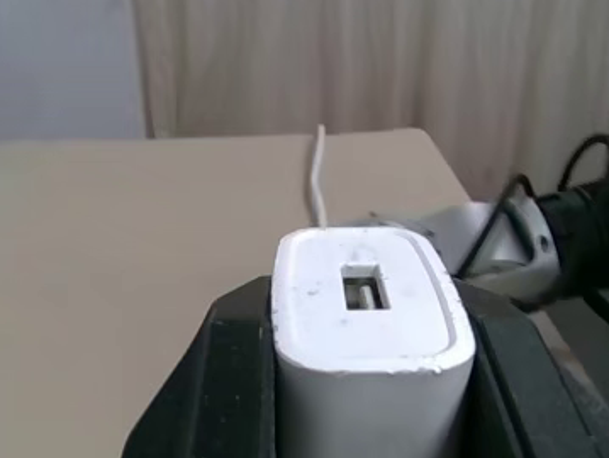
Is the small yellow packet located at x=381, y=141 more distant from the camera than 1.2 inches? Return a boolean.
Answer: I can't spot any small yellow packet.
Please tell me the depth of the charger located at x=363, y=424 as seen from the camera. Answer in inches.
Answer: ~2.7 inches.
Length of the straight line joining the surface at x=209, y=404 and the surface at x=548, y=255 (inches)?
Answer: ~11.4 inches.
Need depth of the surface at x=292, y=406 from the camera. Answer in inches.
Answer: ~2.8 inches.
